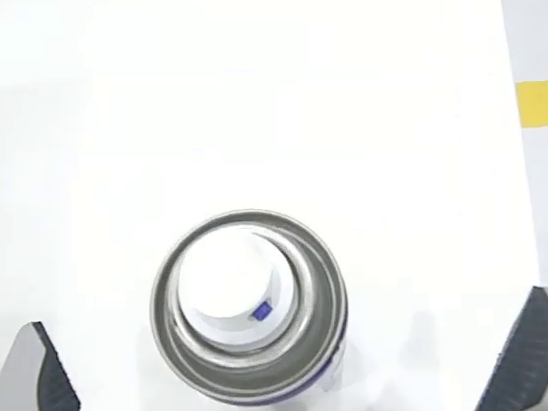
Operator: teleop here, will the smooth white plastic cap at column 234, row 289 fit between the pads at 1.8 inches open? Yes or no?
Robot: yes
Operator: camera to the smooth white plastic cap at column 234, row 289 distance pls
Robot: 8.5 centimeters
